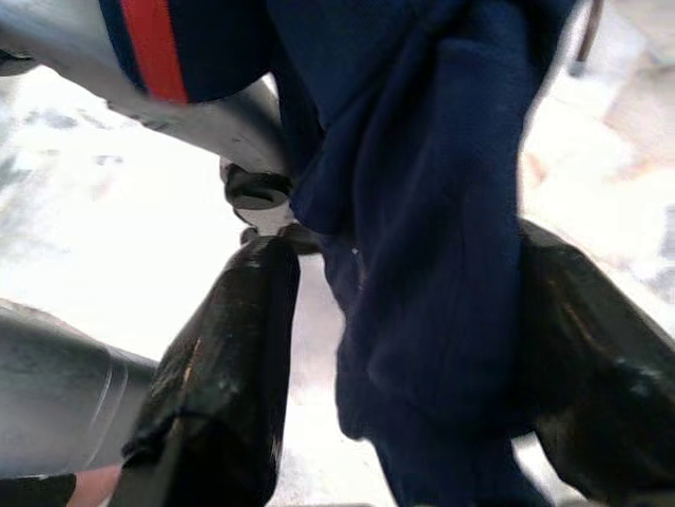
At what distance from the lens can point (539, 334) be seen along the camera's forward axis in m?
0.066

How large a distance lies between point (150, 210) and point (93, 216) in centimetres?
12.3

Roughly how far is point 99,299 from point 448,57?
3.066 ft

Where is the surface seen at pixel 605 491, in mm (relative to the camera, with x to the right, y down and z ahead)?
(38, 34, 60)

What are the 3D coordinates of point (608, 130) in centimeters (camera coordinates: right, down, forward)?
(58.1, -25.6, 91.8)

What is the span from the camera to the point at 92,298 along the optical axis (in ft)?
2.786

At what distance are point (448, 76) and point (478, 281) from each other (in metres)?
0.032

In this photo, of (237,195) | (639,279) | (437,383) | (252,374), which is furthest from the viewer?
(639,279)

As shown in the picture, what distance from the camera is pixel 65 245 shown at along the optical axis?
88.2 centimetres

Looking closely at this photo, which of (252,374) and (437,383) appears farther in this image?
(437,383)

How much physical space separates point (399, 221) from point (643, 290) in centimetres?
95.3

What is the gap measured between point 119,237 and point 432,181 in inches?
37.03

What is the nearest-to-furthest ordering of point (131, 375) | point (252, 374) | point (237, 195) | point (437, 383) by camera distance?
point (252, 374) < point (437, 383) < point (131, 375) < point (237, 195)

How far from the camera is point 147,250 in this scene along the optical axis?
2.865ft

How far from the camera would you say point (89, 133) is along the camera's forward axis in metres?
0.952

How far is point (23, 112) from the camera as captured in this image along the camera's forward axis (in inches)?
38.07

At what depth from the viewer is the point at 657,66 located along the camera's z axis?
0.955 meters

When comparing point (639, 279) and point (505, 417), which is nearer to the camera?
point (505, 417)

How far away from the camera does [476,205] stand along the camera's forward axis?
67mm

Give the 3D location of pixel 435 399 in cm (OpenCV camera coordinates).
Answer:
(1.8, 2.9, 8.1)

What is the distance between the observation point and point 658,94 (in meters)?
0.938

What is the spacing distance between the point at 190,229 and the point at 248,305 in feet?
2.846
